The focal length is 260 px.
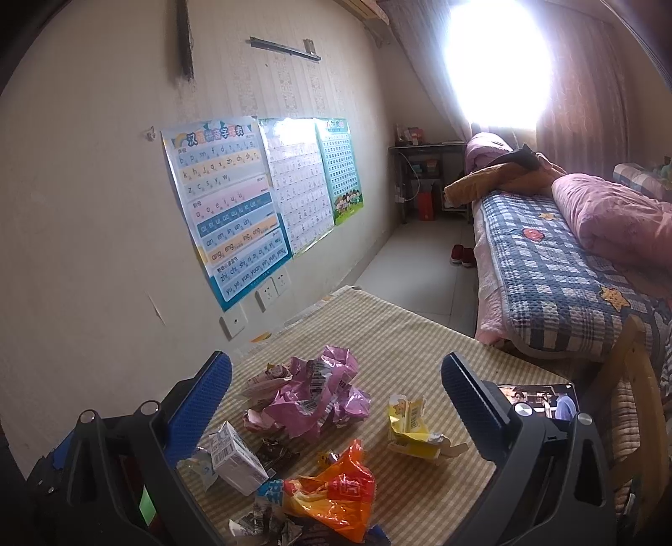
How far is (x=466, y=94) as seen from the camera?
168.9 centimetres

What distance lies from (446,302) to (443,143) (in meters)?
1.549

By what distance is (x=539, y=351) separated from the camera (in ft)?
1.046

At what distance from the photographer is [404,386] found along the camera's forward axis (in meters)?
0.358

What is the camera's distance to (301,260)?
3.626 feet

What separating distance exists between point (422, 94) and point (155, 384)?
283.2 cm

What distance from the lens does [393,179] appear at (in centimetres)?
215.5

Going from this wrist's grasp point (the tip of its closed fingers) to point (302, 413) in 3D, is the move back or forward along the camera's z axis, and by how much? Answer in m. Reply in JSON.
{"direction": "forward", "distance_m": 0.152}

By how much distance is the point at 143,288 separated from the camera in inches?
20.45

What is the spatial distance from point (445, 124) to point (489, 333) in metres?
2.387

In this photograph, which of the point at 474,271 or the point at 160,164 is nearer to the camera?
the point at 160,164

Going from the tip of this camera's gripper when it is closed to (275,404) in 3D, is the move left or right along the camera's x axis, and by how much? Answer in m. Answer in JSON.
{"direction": "left", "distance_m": 0.077}

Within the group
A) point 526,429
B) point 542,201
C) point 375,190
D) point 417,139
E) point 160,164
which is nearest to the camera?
point 526,429

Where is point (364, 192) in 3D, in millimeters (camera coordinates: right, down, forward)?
(185, -597, 1616)

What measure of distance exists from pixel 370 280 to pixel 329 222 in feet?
1.527

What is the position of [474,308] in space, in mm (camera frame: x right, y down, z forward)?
(666, 121, 1117)

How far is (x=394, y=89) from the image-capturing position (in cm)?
198.3

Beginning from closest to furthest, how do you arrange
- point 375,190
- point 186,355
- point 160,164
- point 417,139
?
point 160,164 → point 186,355 → point 375,190 → point 417,139

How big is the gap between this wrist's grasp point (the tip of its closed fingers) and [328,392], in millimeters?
198

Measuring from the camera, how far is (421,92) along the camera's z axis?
189.0 centimetres

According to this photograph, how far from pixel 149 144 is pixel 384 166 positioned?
1804 mm

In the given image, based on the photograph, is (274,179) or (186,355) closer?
(186,355)

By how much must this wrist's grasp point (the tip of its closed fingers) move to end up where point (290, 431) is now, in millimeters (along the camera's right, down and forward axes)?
(-60, 151, 157)

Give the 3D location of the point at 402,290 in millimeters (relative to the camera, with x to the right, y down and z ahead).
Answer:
(365, 39, 1400)

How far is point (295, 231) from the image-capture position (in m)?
1.047

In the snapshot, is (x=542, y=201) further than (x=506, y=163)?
No

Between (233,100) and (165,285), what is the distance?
0.646 meters
